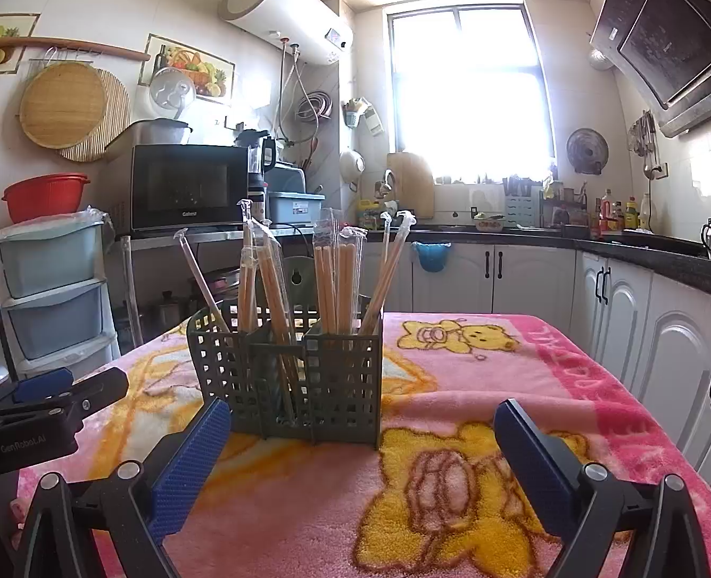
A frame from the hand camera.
Tell me which of the spot at 312,277 and the spot at 501,495 sits nearer to the lens.
=> the spot at 501,495
Now find how far the spot at 312,277 is from the spot at 108,444. Round it.
=> approx. 29 centimeters
Is it more than 80 centimeters from the camera to the spot at 417,280? Reply YES or NO.
=> YES
